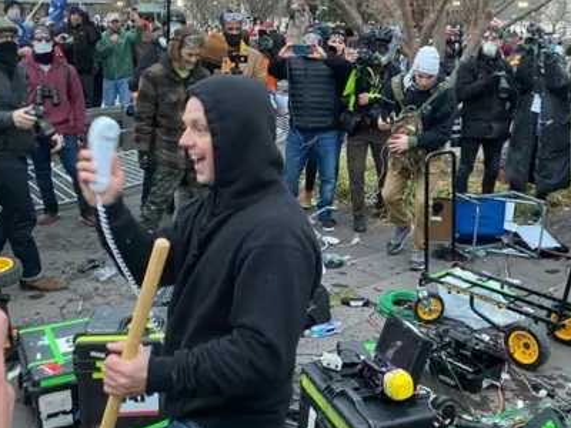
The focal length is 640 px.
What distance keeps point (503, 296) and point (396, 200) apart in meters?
2.08

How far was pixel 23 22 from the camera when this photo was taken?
39.9 ft

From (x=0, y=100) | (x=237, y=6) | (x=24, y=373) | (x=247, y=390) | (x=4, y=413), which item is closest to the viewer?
(x=4, y=413)

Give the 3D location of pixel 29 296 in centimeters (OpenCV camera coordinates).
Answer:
(-218, 70, 576)

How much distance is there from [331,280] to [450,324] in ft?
5.13

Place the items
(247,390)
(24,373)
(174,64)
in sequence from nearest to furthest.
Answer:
(247,390) < (24,373) < (174,64)

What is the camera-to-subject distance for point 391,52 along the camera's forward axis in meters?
7.65

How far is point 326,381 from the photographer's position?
289 cm

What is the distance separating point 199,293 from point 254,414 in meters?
0.44

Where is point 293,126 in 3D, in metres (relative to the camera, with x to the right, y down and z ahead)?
(0.10, -1.02, 7.48)

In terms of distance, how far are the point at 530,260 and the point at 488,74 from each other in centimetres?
230

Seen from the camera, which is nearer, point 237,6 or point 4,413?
point 4,413

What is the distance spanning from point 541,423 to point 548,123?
518cm

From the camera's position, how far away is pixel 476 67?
757 centimetres

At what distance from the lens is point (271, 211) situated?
2107 millimetres

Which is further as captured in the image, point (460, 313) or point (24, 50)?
point (24, 50)

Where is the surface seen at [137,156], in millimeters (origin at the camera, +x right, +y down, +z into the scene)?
(-2132, -845, 9589)

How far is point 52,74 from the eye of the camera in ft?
23.2

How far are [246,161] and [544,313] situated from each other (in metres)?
3.62

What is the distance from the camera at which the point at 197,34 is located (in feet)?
20.1

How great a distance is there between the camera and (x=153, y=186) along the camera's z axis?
6.40 meters

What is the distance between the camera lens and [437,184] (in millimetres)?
6679

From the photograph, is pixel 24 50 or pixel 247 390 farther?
pixel 24 50
